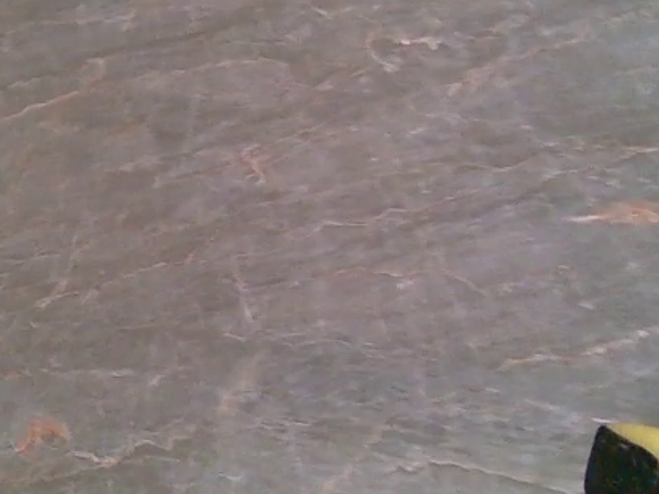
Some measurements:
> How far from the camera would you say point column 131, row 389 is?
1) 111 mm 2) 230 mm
2
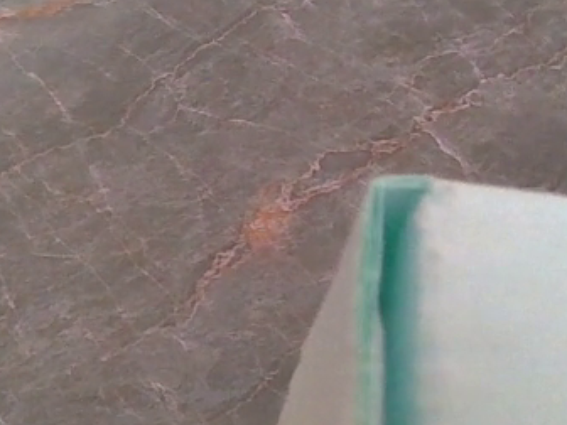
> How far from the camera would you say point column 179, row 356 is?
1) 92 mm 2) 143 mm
2
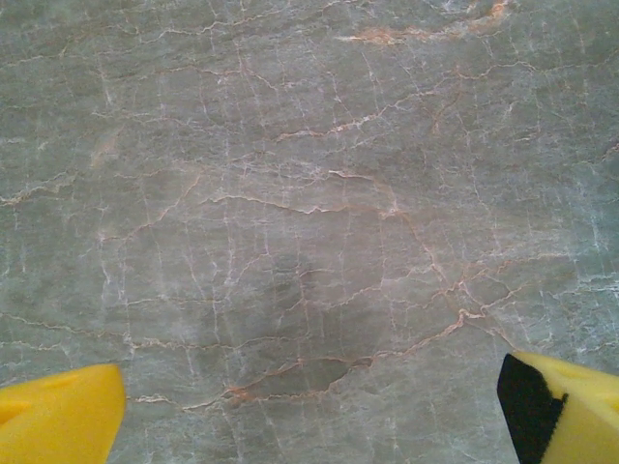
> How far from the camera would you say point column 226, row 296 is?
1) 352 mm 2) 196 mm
2
